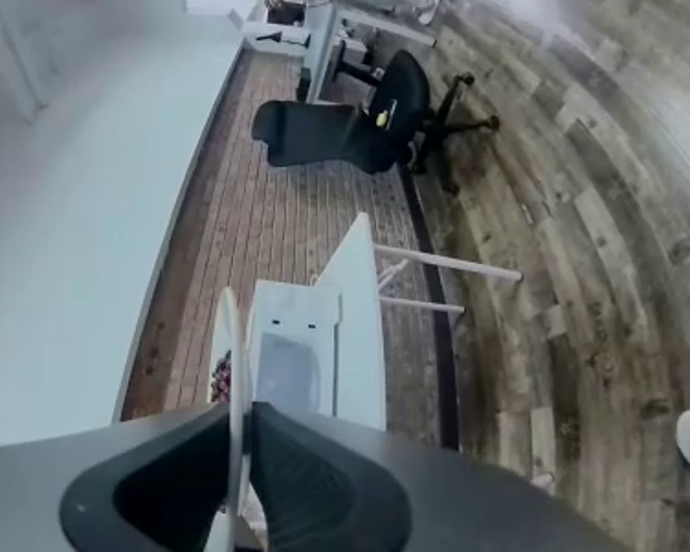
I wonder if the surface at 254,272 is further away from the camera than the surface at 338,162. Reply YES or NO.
NO
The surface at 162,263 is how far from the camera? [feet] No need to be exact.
about 3 feet
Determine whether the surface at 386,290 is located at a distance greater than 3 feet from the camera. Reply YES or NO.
YES
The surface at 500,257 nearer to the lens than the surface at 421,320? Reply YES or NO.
YES
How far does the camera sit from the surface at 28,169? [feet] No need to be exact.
about 3 feet
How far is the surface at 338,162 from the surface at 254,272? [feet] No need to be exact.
about 3 feet
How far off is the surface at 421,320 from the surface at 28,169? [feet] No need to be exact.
about 8 feet
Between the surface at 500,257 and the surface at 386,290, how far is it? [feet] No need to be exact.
about 2 feet
